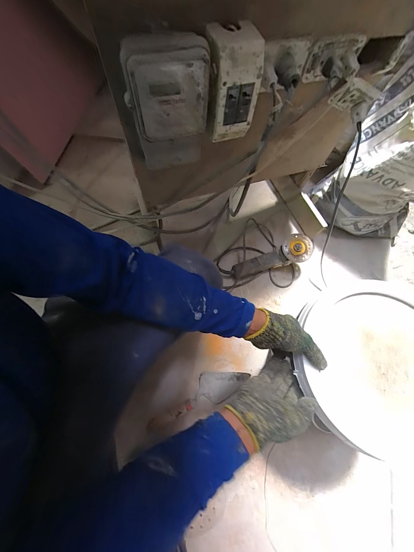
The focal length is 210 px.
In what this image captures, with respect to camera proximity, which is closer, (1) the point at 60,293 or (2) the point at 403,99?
(1) the point at 60,293

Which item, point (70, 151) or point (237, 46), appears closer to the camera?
point (237, 46)

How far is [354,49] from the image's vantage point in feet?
1.27

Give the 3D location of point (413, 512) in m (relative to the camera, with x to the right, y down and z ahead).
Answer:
(0.540, 0.618, 0.548)

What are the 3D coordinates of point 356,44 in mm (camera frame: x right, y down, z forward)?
(271, -421, 381)

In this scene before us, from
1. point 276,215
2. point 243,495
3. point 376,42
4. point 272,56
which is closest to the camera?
point 272,56

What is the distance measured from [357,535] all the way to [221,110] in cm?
102.2

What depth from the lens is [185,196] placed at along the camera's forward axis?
0.59 metres

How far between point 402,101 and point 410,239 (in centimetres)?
52.3

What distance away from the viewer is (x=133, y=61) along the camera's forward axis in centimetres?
26.6

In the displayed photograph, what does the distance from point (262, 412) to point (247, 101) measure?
0.48 m

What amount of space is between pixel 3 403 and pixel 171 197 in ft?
1.70

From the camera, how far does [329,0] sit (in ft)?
1.31

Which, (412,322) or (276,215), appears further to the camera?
(276,215)

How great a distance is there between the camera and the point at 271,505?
558 millimetres

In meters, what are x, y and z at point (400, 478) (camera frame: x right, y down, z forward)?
(0.525, 0.547, 0.567)

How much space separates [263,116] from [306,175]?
387 mm

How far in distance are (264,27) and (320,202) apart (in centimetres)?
57.6

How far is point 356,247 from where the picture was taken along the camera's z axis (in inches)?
31.07

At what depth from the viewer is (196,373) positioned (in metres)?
0.67

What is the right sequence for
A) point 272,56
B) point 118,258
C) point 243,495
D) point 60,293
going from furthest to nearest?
point 243,495
point 272,56
point 118,258
point 60,293

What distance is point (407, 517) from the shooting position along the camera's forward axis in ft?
1.79

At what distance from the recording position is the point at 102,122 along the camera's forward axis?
1.05 metres
